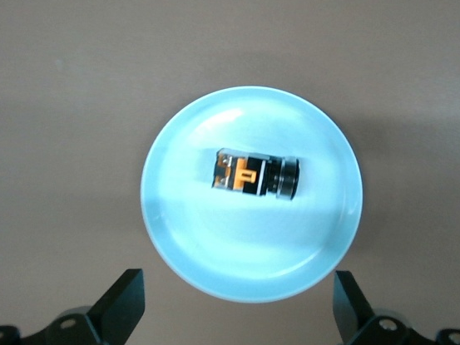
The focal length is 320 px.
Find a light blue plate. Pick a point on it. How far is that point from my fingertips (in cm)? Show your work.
Where the fingertips would meet: at (238, 288), depth: about 16.4 cm
Light blue plate: at (242, 246), depth: about 29.1 cm
Forward = object depth - fingertip depth = 29.1 - 16.4 = 12.7 cm
Right of the fingertips: about -0.4 cm
Down from the fingertips: about 1.0 cm
Straight-line distance = sqrt(forward^2 + right^2 + down^2) = sqrt(12.7^2 + (-0.4)^2 + 1.0^2) = 12.7 cm
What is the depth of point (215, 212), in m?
0.287
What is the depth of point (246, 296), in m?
0.286
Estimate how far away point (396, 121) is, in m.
0.274
